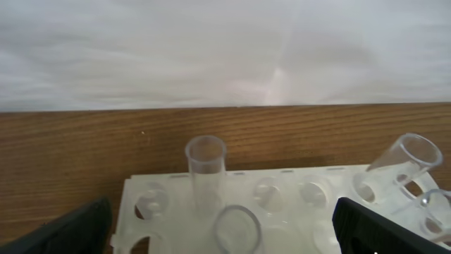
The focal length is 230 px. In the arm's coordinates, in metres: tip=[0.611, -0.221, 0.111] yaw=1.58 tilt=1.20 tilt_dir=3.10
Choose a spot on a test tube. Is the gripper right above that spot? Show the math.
Test tube: at (208, 198)
Going straight down, the gripper lands at: (217, 231)
Offset right in the image ~ -0.006 m
Offset up in the image ~ 0.015 m
Image right, in the arm's axes = (cos(yaw), sin(yaw)) = (cos(1.58), sin(1.58)) = (-0.009, 1.000)
Image up, in the arm's axes = (-sin(yaw), cos(yaw)) = (-1.000, -0.009)
Move = offset right * image right + offset up * image up = -0.006 * (-0.009, 1.000) + 0.015 * (-1.000, -0.009) = (-0.015, -0.006) m
Target = tip + move = (0.611, -0.221) + (-0.015, -0.006) = (0.596, -0.227) m
Length of the move = sqrt((-0.015)**2 + (-0.006)**2) = 0.016 m
Lined up (within 0.02 m)? 0.016 < 0.02, so yes
